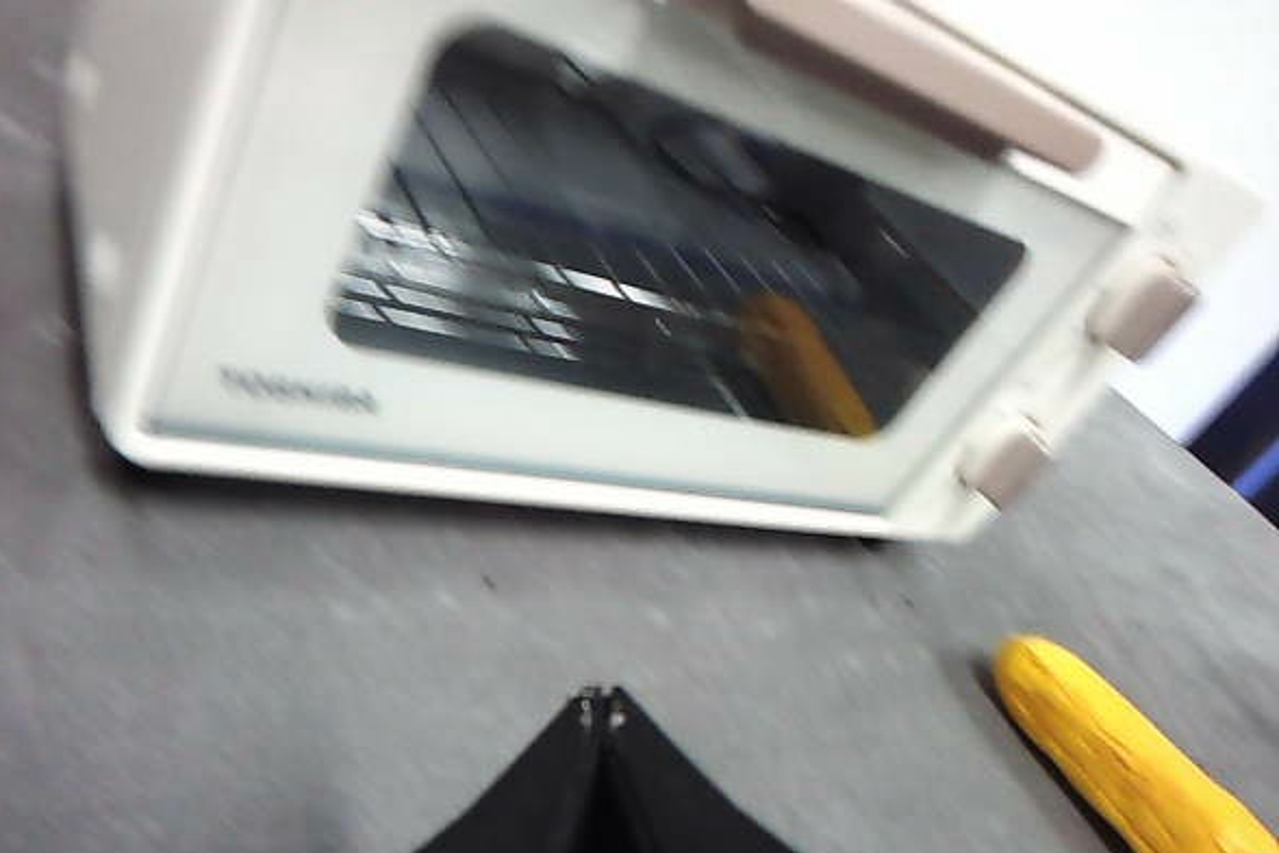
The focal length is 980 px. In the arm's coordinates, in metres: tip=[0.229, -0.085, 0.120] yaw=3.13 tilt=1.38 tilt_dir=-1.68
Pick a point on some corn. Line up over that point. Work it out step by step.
Corn: at (1138, 782)
Spot straight below the gripper: below the picture
Error right in the picture: about 0.257 m
Error up in the picture: about 0.166 m
Picture right, in the arm's axes = (cos(yaw), sin(yaw)) = (cos(3.13), sin(3.13)) = (-1.000, 0.012)
Picture up, in the arm's axes = (-sin(yaw), cos(yaw)) = (-0.012, -1.000)
Move = error right * picture right + error up * picture up = 0.257 * (-1.000, 0.012) + 0.166 * (-0.012, -1.000) = (-0.259, -0.163) m
New position = tip + move = (0.229, -0.085) + (-0.259, -0.163) = (-0.030, -0.248) m
Length of the move = sqrt((-0.259)^2 + (-0.163)^2) = 0.306 m
Lined up already (within 0.02 m)? 0.306 >= 0.02, so no
